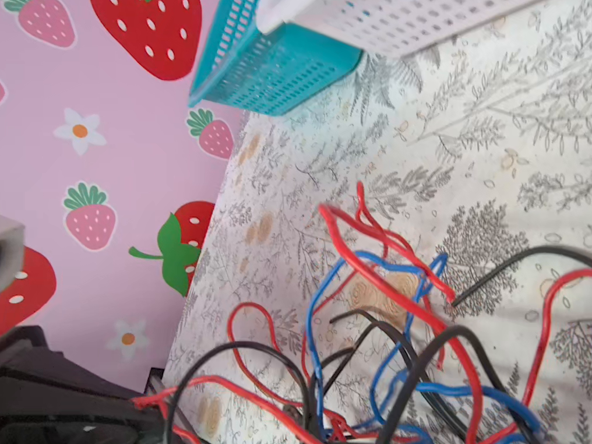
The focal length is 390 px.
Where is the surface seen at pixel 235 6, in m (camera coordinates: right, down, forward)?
(-0.072, -0.266, 0.565)

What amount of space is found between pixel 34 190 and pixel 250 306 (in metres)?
0.408

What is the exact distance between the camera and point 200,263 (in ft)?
2.205

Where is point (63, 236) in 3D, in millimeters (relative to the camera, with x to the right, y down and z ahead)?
(-338, 24, 671)

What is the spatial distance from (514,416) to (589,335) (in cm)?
4.4

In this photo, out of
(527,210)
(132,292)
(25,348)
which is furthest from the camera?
(132,292)

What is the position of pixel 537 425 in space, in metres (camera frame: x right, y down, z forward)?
(0.098, 0.078, 0.139)

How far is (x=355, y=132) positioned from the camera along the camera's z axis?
1.171 feet

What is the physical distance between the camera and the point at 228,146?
0.786 metres

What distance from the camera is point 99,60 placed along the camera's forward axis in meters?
0.704

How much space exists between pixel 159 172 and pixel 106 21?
0.228 meters

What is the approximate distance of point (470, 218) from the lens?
0.207 m

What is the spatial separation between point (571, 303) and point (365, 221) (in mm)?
169

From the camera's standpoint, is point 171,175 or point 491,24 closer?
point 491,24

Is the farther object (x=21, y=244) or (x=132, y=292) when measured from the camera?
(x=132, y=292)

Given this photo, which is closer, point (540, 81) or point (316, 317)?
point (540, 81)

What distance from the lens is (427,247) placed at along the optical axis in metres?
0.229

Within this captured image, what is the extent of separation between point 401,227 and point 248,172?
37.4 centimetres

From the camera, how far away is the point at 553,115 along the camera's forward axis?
180mm

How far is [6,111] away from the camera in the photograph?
65.2 cm

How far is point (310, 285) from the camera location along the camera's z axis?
0.342 meters

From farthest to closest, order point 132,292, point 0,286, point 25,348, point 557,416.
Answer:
1. point 132,292
2. point 25,348
3. point 0,286
4. point 557,416

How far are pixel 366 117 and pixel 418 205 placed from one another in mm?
124
